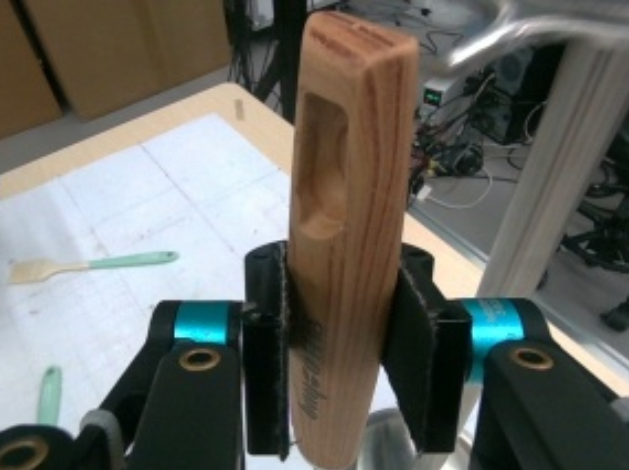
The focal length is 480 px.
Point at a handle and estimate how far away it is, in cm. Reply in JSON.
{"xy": [358, 80], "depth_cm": 6.9}
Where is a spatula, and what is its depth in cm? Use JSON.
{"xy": [29, 270], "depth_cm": 58.2}
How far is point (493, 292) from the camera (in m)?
0.175
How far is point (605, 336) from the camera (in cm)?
118.3
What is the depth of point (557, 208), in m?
0.140
